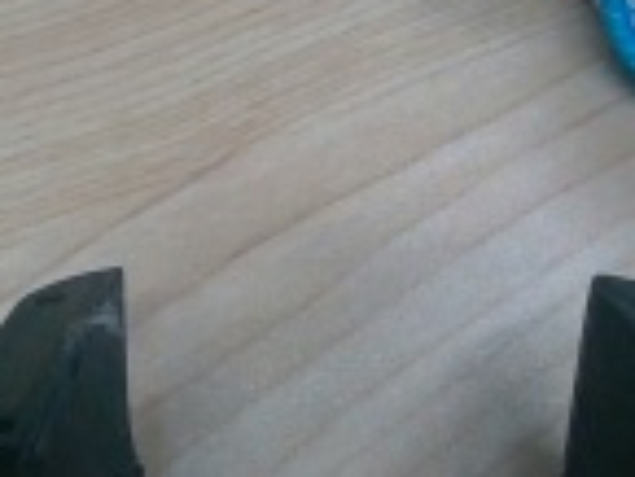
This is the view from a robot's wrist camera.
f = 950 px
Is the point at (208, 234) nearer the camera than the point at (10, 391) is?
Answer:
No.
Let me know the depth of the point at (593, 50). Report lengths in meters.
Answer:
0.14
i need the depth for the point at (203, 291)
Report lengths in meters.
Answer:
0.12
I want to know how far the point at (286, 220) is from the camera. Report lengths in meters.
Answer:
0.12
